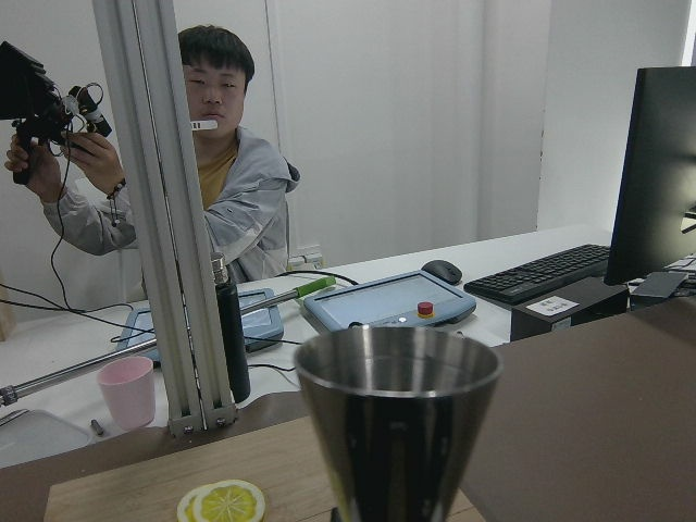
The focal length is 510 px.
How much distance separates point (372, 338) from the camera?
17.0 cm

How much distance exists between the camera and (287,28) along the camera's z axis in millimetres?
2292

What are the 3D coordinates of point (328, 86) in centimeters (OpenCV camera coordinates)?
(-9.5, -85.4, 243.3)

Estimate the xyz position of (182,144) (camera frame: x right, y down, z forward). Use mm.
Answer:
(-148, -106, 449)

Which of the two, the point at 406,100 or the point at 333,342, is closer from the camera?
the point at 333,342

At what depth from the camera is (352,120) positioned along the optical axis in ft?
8.271

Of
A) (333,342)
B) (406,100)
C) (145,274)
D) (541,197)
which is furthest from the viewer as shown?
(406,100)

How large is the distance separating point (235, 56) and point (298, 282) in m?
0.545

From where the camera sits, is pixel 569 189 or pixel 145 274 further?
pixel 569 189

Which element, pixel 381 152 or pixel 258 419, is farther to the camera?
pixel 381 152

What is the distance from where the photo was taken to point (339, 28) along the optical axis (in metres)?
2.376

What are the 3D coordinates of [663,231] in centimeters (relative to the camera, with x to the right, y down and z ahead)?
(51.0, -5.3, 81.6)

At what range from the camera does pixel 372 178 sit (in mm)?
2646

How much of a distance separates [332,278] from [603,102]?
1.695m

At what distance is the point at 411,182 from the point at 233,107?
1646 mm

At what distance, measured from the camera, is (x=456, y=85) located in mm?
2416

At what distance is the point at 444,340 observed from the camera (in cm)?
16.5

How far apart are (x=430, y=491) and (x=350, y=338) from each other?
0.053 meters

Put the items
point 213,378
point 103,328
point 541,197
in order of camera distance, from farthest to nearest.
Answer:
point 541,197 > point 103,328 > point 213,378

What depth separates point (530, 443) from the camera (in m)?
0.497

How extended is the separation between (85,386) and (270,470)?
523 millimetres

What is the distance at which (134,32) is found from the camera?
1.358 feet

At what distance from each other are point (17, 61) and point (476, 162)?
2004 mm
